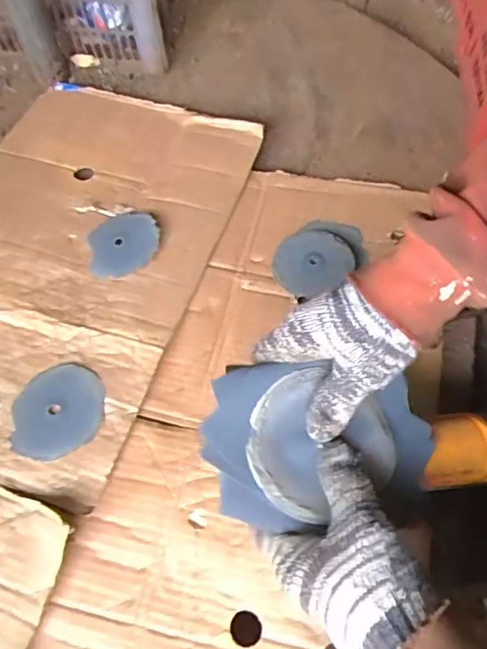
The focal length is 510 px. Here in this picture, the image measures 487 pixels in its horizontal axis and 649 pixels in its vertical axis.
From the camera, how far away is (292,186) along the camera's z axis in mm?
608

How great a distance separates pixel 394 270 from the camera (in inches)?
13.21

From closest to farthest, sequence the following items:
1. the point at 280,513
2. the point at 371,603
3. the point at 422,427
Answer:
the point at 371,603 → the point at 280,513 → the point at 422,427

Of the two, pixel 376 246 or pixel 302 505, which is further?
pixel 376 246

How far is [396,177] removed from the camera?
2.000ft

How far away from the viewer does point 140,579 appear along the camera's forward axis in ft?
1.38

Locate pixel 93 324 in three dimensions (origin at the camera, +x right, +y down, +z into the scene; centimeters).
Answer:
(-15.3, 0.0, 52.1)

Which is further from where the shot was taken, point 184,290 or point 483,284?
point 184,290

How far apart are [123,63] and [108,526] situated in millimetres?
594

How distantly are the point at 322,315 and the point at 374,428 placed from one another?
0.319 ft

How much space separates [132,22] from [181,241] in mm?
329

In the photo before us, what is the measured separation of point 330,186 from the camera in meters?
0.60

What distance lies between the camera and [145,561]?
1.395 ft

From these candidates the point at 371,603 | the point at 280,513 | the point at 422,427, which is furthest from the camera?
the point at 422,427

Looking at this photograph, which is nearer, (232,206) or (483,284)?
(483,284)

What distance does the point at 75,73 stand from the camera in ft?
2.29

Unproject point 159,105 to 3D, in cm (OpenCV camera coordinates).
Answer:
(-11.1, -28.8, 67.4)

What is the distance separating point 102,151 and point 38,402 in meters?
0.33

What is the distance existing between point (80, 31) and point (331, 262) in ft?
1.61

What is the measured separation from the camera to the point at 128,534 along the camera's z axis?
1.426 feet

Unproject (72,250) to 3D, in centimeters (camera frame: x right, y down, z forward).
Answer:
(-18.9, -8.2, 56.7)

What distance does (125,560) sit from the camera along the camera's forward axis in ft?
1.40

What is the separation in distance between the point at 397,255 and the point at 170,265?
0.28 metres
